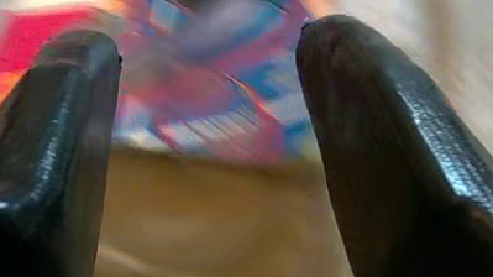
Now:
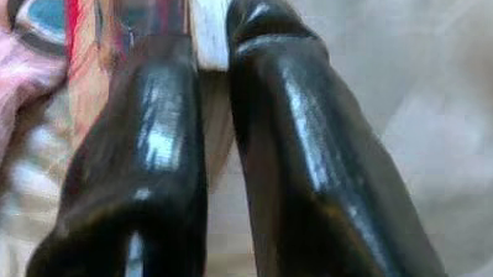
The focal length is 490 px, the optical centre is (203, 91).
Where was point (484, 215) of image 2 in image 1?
hidden
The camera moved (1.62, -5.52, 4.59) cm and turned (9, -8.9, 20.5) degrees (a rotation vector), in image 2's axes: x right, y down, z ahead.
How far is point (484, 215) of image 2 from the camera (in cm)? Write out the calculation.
Same point in image 1: hidden, so can't triangulate
Depth by eye: about 15.7 cm
